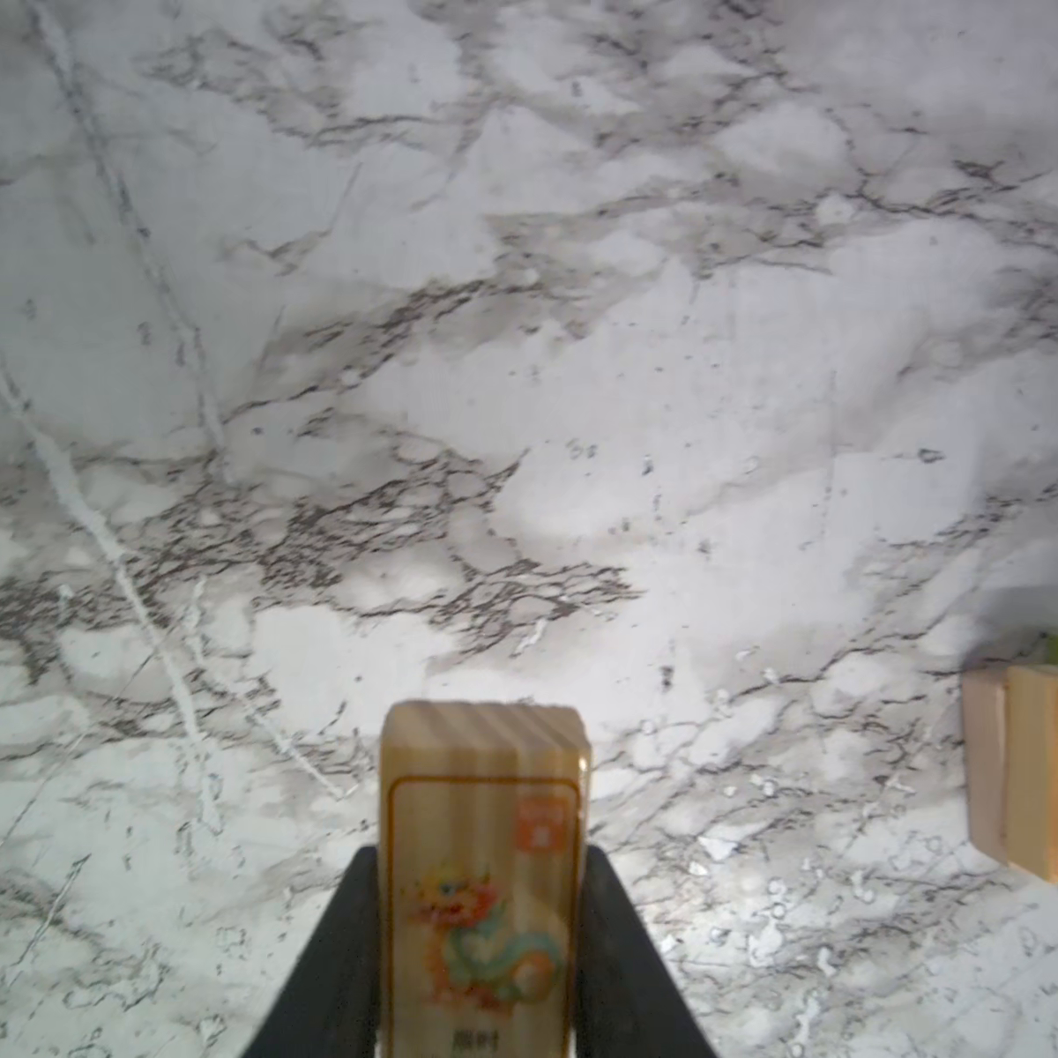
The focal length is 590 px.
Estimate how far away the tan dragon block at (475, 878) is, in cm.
8.1
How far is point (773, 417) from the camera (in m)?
0.20
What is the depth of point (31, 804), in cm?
18.5
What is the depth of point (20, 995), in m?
0.19
